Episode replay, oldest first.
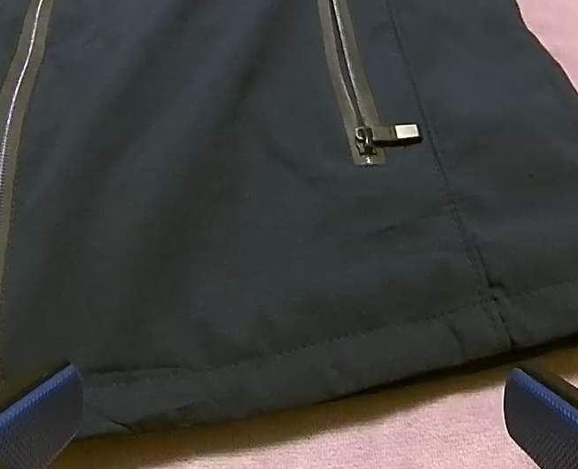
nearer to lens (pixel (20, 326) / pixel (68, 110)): pixel (20, 326)
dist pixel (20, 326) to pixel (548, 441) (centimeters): 20.8
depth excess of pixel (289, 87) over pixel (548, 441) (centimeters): 21.2
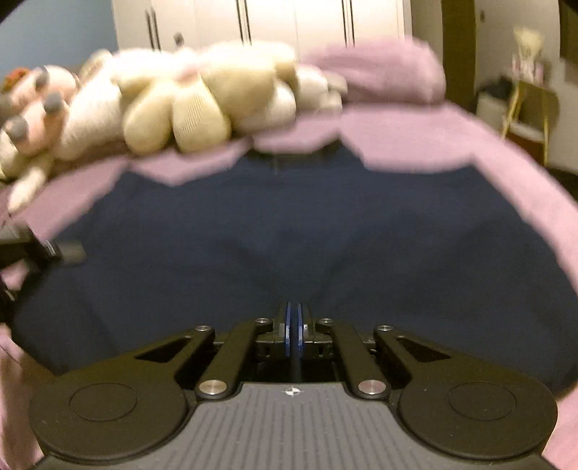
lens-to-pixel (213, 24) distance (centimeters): 152.8
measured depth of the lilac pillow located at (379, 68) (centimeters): 67.8
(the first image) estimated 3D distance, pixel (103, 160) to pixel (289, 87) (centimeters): 9.6
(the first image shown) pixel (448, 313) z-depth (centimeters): 26.5
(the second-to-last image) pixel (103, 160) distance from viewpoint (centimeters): 28.7
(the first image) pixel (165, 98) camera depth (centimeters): 30.7
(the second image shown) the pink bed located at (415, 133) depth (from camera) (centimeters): 52.1
